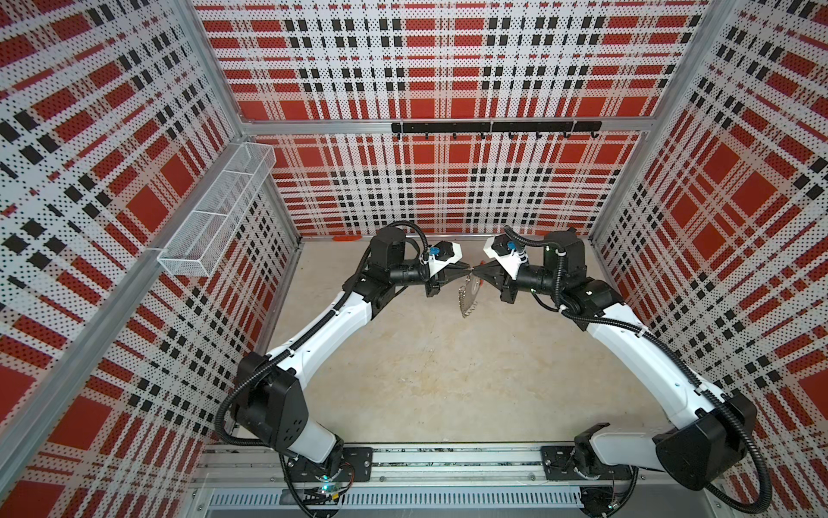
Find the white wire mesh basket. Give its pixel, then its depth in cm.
(201, 242), 71.0 cm
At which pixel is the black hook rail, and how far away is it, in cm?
(483, 128), 91.3 cm
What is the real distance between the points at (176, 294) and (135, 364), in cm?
16.0
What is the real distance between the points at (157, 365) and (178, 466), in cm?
24.0
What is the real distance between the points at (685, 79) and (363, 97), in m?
0.848
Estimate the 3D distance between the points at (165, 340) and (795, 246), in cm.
125.6
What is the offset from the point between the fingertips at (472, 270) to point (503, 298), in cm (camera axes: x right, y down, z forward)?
5.6, 5.6, -5.1
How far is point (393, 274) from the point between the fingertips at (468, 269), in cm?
17.5
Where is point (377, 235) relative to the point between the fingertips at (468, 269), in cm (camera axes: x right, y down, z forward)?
-18.5, -6.4, -11.3
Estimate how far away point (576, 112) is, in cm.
90.9
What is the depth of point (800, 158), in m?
0.574
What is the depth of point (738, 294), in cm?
69.0
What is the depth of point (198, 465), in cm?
75.5
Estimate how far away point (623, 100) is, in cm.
88.3
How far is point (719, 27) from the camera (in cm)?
73.1
